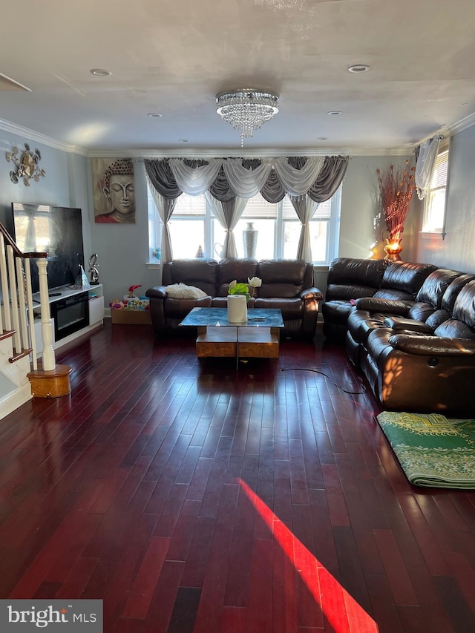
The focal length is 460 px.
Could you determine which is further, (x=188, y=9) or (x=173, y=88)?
(x=173, y=88)

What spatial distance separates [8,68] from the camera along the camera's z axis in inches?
129

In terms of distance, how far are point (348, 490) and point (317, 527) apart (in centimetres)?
40

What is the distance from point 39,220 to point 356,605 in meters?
5.10

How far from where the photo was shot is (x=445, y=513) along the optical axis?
239 cm

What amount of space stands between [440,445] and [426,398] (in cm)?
55

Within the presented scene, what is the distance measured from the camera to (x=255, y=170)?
6.72 m

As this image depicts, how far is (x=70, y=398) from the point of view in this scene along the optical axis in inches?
154

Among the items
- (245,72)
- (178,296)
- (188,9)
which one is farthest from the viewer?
(178,296)

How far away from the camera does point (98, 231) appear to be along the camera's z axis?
7.12 metres

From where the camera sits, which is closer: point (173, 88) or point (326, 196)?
point (173, 88)

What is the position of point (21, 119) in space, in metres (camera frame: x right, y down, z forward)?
(-2.26, -2.07, 4.85)

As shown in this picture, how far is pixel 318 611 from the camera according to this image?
1.78 metres

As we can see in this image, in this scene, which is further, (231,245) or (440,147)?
(231,245)

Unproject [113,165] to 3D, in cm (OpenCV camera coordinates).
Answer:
(-186, -225, 691)

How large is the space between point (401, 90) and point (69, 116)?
3.22m

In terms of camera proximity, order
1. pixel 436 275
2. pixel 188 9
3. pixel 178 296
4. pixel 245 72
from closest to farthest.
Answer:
pixel 188 9 → pixel 245 72 → pixel 436 275 → pixel 178 296

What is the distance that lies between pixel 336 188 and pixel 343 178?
19 centimetres

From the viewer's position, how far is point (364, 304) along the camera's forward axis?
17.3 feet

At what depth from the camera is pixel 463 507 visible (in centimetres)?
243

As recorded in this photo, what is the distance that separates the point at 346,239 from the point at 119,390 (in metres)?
4.24

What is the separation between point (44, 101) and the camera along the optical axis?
4164mm

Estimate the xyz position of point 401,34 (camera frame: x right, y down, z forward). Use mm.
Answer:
(938, -1616, 2648)
